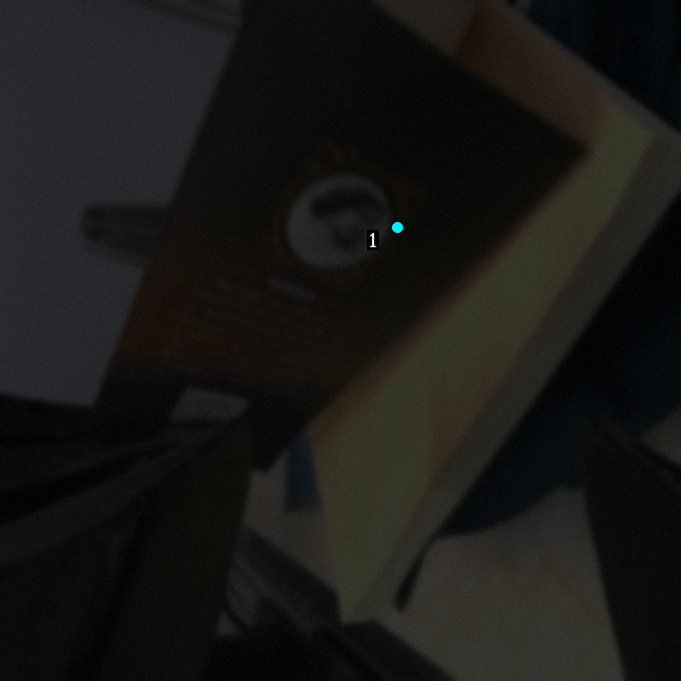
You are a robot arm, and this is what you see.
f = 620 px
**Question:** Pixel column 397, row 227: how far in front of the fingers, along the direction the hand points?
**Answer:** 5.7 centimetres

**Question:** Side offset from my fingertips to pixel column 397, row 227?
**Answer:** left by 0.6 centimetres

